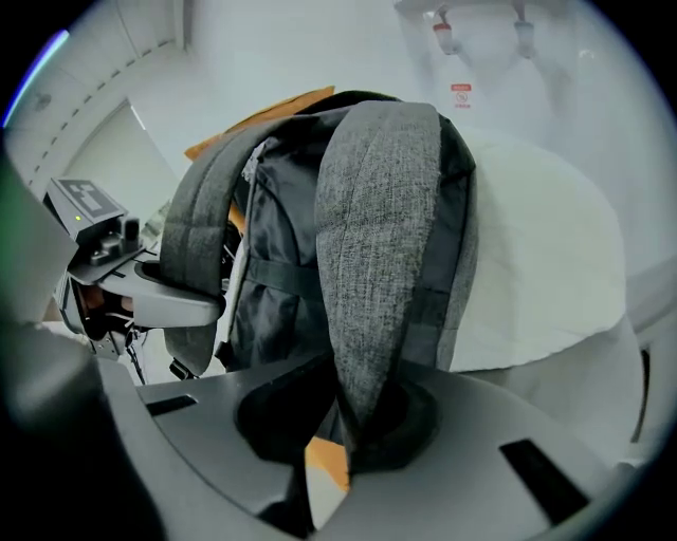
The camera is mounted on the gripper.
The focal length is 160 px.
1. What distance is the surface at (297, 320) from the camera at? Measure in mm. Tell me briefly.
From the viewpoint of this photo, the surface at (297, 320) is 193 mm away.
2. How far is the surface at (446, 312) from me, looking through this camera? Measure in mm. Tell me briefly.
From the viewpoint of this photo, the surface at (446, 312) is 160 mm away.
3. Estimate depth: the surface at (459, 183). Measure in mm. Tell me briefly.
The estimated depth of the surface at (459, 183) from the camera is 127 mm.
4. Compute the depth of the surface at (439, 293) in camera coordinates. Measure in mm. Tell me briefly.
In this image, the depth of the surface at (439, 293) is roughly 161 mm.
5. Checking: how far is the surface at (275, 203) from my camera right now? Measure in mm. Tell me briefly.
From where the picture was taken, the surface at (275, 203) is about 203 mm away.
